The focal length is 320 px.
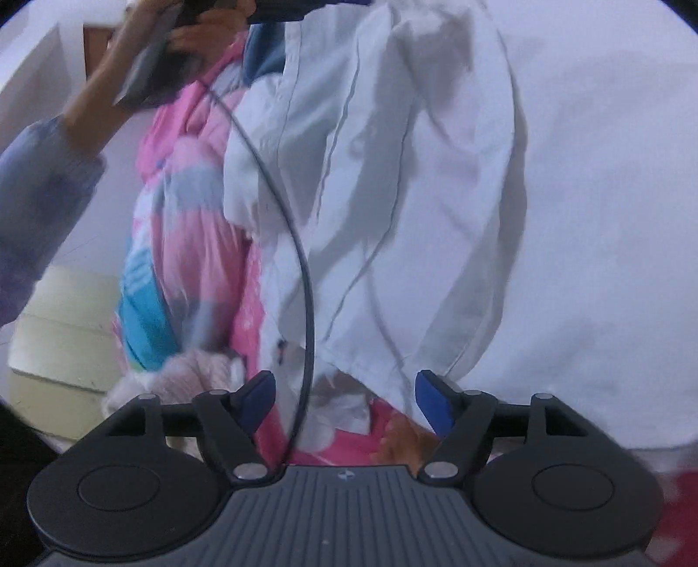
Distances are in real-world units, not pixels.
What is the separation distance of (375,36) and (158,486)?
1.280 feet

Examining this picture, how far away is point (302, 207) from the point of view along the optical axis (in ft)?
1.157

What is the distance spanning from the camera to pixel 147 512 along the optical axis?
0.035 m

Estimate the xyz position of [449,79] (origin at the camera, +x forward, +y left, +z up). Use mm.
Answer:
(192, -76, 156)

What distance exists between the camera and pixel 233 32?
0.497ft

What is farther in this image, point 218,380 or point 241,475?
point 218,380

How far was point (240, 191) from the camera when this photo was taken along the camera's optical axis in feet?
1.244

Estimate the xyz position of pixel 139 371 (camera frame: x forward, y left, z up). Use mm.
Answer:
(502, 395, -159)

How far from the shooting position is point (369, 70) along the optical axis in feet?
0.909

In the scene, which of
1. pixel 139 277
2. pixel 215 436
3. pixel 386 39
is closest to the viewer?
pixel 215 436

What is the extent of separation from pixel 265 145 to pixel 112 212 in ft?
6.842

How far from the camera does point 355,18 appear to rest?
280mm

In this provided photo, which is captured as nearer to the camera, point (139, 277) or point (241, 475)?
point (241, 475)

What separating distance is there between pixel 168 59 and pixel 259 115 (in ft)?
0.761

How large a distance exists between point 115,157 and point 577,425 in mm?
2538

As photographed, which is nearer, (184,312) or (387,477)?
(387,477)

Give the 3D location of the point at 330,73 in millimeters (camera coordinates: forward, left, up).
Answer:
(317, 20, 255)

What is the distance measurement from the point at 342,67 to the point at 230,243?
387 mm

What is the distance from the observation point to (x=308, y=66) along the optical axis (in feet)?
1.047

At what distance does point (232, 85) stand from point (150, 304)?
0.714 metres

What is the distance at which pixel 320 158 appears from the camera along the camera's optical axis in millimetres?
350

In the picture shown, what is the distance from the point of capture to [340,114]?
32.1 cm

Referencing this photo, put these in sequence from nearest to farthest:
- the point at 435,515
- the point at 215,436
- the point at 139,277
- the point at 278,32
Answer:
the point at 435,515 → the point at 215,436 → the point at 278,32 → the point at 139,277
